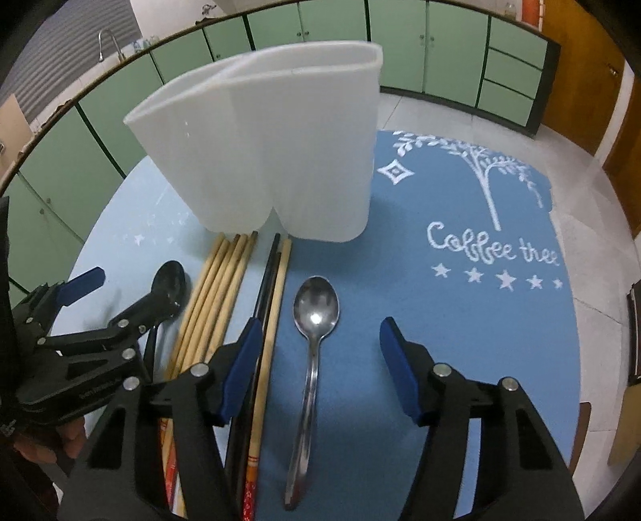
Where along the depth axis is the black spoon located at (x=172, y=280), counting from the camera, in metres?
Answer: 0.161 metres.
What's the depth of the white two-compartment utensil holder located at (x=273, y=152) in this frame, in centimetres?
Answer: 11.3 centimetres.
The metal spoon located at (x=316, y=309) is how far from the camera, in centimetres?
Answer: 14.6 centimetres.
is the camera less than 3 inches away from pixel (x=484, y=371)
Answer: No.
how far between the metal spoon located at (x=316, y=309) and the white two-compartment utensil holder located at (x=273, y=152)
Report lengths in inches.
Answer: 3.6 inches.
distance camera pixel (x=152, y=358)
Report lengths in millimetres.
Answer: 139 millimetres.
